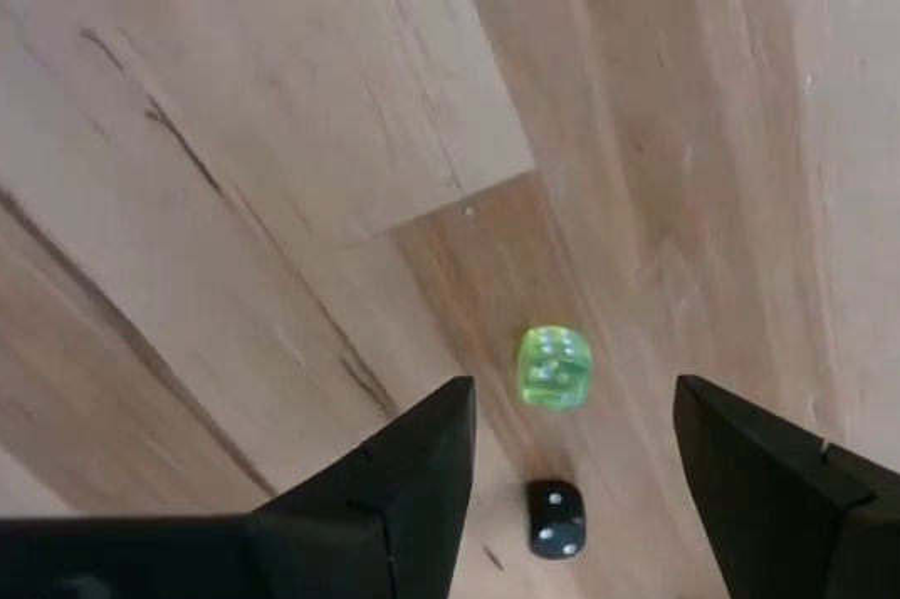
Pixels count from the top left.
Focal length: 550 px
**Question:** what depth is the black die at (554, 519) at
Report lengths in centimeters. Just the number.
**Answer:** 13.5

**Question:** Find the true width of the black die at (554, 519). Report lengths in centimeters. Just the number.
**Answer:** 1.4

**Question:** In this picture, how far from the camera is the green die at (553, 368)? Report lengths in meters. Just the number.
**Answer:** 0.118

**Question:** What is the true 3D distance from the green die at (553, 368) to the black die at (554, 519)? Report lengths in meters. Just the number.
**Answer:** 0.043

